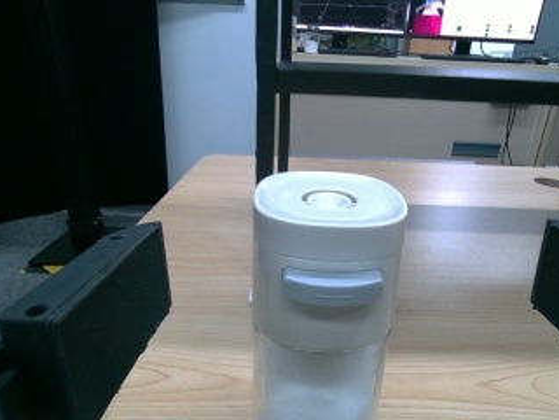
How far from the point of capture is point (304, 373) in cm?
14.6

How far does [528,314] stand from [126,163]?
1.494m

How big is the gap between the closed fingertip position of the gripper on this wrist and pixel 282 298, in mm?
38

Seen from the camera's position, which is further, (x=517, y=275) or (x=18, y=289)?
(x=18, y=289)

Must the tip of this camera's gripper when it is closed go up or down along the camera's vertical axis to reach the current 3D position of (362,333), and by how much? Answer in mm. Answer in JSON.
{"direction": "down", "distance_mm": 38}

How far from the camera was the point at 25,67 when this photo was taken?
4.352ft

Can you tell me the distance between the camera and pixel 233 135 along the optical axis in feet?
5.500

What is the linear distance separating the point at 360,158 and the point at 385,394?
5.089 ft

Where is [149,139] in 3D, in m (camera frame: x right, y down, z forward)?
(-0.494, -0.271, 1.493)

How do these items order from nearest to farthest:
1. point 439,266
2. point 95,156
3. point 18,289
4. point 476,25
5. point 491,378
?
point 491,378, point 439,266, point 18,289, point 95,156, point 476,25

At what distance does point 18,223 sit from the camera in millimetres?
1815

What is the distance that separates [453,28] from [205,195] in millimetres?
1747

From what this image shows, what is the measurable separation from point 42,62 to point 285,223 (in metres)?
1.465

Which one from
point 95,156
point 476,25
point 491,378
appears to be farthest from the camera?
point 476,25

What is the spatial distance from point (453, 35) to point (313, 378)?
2.009 metres

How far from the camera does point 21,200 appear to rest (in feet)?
4.931

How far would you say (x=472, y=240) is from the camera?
385mm

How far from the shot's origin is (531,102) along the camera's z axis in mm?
241

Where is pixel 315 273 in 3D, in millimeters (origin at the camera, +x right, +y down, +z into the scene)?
(12, 22, 128)

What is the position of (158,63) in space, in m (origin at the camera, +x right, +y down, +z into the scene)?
(-0.434, -0.525, 1.399)

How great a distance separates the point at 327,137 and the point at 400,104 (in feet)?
1.130

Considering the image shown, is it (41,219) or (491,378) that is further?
(41,219)

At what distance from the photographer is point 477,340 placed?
251mm

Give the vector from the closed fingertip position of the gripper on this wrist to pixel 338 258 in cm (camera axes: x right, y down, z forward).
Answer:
(0.1, 0.9, 1.4)

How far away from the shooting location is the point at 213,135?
5.522 feet

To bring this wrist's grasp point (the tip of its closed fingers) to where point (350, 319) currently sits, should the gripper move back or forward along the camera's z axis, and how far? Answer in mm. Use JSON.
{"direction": "forward", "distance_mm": 21}

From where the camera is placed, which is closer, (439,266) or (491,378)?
(491,378)
